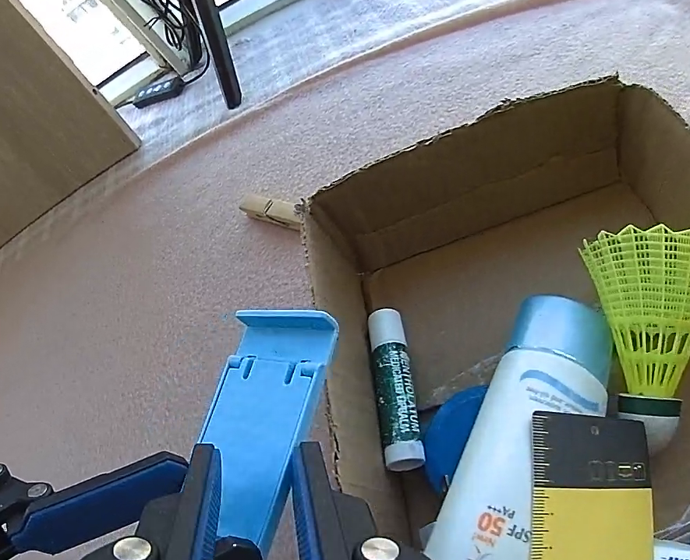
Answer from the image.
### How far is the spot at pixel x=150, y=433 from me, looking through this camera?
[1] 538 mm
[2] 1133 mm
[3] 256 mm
3

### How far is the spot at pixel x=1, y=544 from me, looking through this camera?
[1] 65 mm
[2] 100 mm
2

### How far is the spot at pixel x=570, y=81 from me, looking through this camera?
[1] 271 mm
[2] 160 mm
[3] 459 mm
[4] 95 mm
1

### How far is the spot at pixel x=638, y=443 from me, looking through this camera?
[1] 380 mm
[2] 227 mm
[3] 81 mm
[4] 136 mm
4

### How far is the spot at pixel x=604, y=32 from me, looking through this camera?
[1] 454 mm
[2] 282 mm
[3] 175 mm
2

